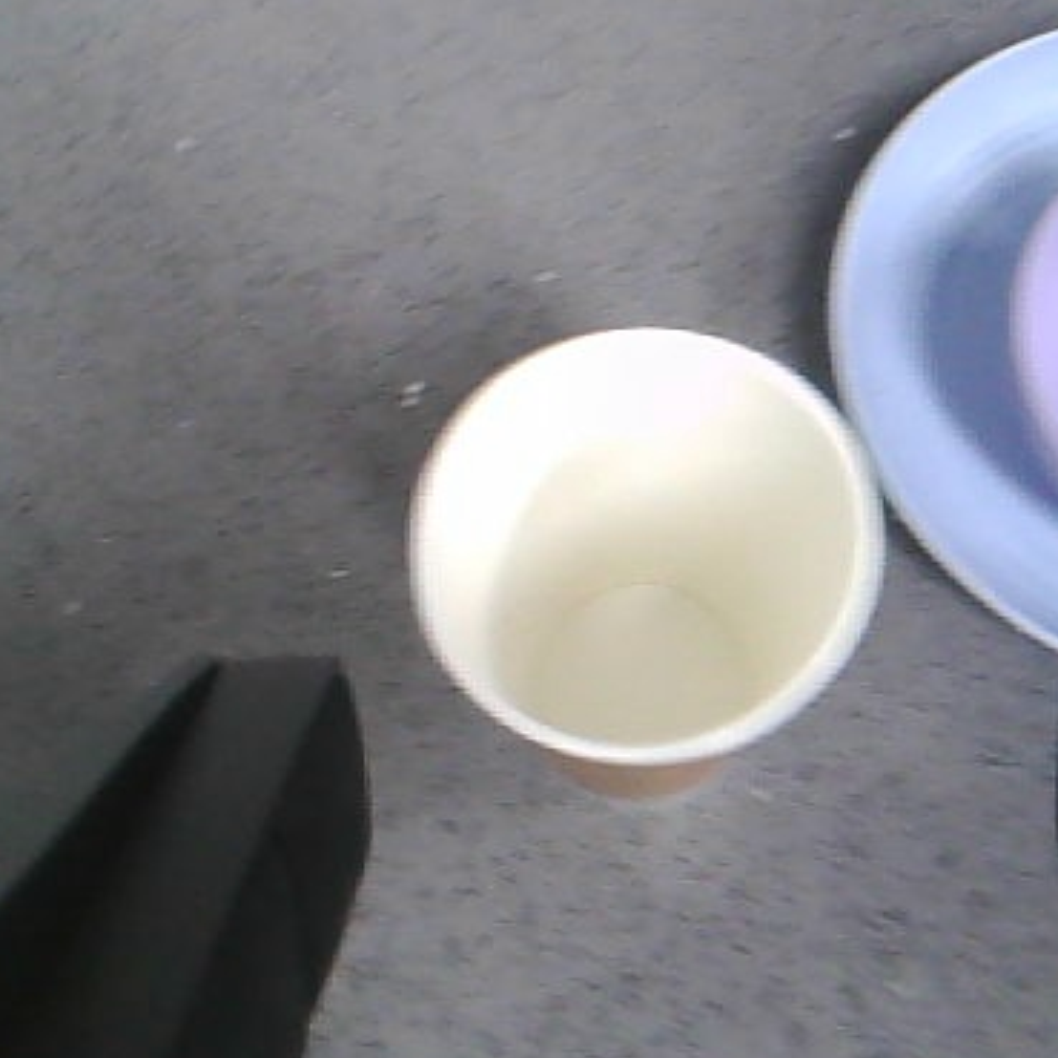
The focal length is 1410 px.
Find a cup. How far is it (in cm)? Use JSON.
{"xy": [646, 534], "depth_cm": 36.1}
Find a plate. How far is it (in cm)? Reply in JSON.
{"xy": [953, 193], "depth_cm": 44.3}
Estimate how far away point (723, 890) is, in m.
0.368
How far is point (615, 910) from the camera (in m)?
0.365
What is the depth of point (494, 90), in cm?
47.3
